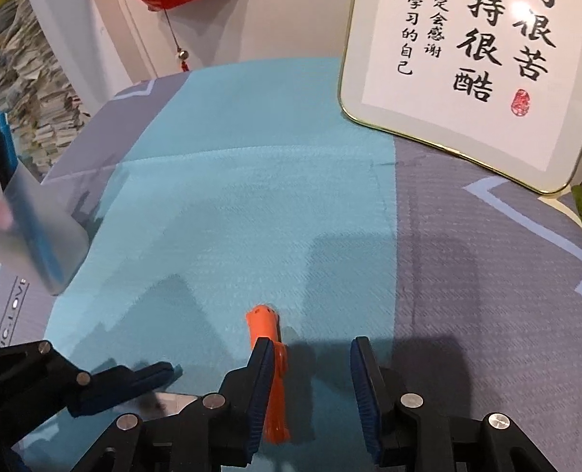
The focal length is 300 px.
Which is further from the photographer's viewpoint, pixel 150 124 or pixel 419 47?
pixel 150 124

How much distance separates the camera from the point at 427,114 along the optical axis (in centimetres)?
18.5

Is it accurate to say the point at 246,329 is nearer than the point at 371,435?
No

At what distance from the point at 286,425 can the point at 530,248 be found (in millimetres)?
177

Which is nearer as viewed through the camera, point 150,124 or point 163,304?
point 163,304

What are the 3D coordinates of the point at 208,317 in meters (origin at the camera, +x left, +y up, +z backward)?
(0.046, -0.044, -0.154)

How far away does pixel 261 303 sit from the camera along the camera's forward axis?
15.3cm

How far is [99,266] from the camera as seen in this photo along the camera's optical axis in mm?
190

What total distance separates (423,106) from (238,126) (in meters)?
0.153

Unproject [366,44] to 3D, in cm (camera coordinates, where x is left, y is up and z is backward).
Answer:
(-5.3, 14.6, -18.3)

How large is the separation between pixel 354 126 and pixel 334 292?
0.140 meters

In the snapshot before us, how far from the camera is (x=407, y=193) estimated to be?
177 mm

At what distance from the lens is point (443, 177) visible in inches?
7.08

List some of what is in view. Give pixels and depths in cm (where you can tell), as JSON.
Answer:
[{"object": "orange utility knife", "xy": [263, 324], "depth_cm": 13.5}, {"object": "frosted pen holder", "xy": [36, 234]}, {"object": "framed calligraphy board", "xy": [474, 52], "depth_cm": 14.4}]

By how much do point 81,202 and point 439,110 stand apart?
12.69 inches

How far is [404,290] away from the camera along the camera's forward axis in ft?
0.471

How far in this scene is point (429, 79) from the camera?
17.2cm

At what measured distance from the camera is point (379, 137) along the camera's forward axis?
210 mm
